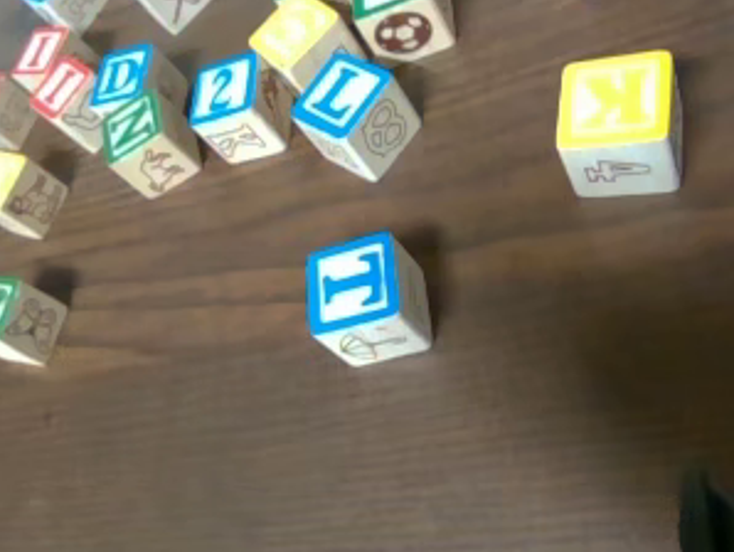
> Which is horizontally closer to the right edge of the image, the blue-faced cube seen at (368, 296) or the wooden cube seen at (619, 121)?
The wooden cube.
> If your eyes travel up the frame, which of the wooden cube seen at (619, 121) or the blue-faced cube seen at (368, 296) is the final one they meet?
The wooden cube.
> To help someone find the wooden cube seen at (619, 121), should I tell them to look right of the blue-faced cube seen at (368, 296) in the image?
Yes.
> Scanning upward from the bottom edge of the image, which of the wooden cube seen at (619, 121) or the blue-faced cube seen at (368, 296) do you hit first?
The blue-faced cube.
